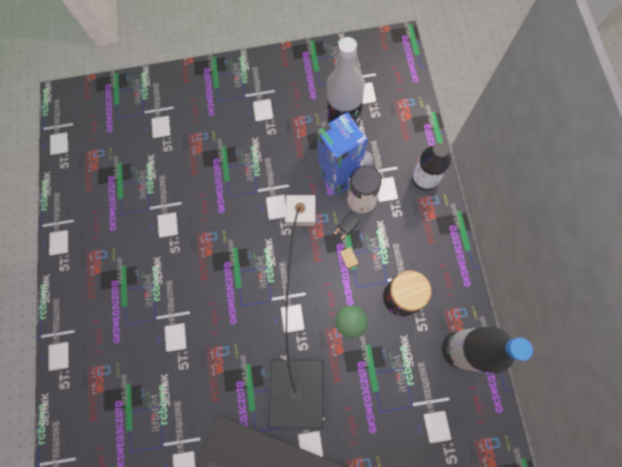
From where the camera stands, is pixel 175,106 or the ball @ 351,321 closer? the ball @ 351,321
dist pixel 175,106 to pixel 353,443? around 874 mm
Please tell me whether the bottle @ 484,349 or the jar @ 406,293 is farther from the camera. the jar
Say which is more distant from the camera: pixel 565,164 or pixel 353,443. pixel 565,164
